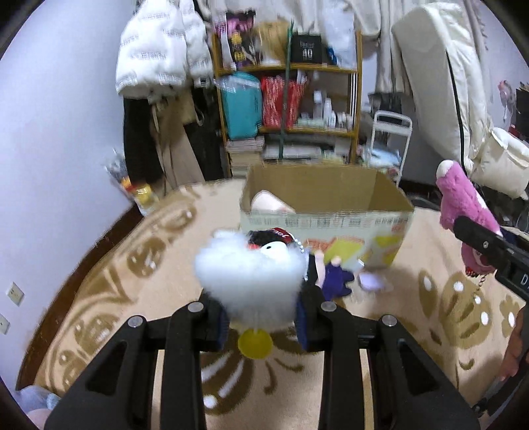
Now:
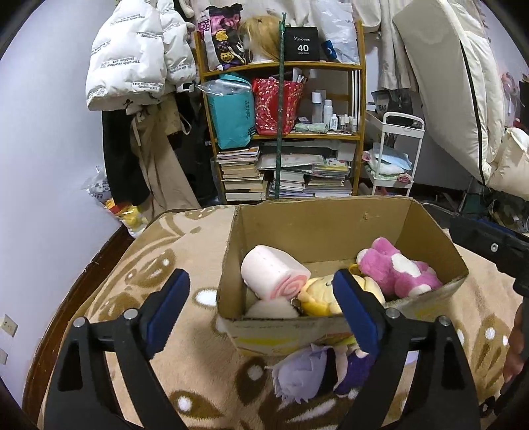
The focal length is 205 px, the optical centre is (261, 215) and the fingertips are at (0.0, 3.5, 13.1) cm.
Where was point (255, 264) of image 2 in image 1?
[262, 200]
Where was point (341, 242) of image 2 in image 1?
[323, 198]
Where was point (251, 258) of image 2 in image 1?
[258, 195]
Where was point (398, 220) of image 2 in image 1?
[367, 184]
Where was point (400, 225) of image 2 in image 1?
[370, 189]
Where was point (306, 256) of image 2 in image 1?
[297, 207]
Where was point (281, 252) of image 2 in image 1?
[279, 199]
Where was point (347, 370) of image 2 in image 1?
[326, 276]
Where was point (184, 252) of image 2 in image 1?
[204, 209]
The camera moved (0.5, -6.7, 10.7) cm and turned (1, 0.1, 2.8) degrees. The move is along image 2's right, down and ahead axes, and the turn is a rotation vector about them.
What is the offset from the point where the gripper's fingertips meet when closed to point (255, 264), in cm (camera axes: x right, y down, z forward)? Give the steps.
Match in image 1: (262, 200)
Lens distortion: small
With the camera's turn undone = (262, 200) rotated by (-1, -0.1, -2.8) degrees = (261, 204)
Disparity in y = 204 - 264 = -60 px
Pixels from centre = 204 - 215 = -11 px
Depth = (focal length × move down - pixels from centre × move ahead) / disparity = (205 × (-6.7) - (-11) × 10.7) / (-60) = (-1373.5 - (-117.7)) / (-60) = -1255.8 / (-60) = 20.9 cm
Right of the camera = (x - centre x) × depth / focal length = (255 - 261) × 20.9 / 205 = -0.6 cm
Down from the camera = (y - centre y) × depth / focal length = (264 - 215) × 20.9 / 205 = 5.0 cm
From the fingertips = (right, down, depth) - fingertips = (-0.6, 5.0, 20.9) - (0.0, 3.5, 13.1) = (-0.6, 1.5, 7.8) cm
Between the fingers? no
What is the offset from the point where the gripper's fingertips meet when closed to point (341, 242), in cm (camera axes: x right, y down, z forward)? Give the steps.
Match in image 1: (323, 198)
Lens distortion: too large to triangulate
Estimated depth ≈ 26.6 cm
Right of the camera ≈ 11.1 cm
Down from the camera ≈ 3.7 cm
From the fingertips = (right, down, depth) - fingertips = (11.1, 3.7, 26.6) - (0.0, 3.5, 13.1) = (11.1, 0.2, 13.5) cm
Between the fingers? no
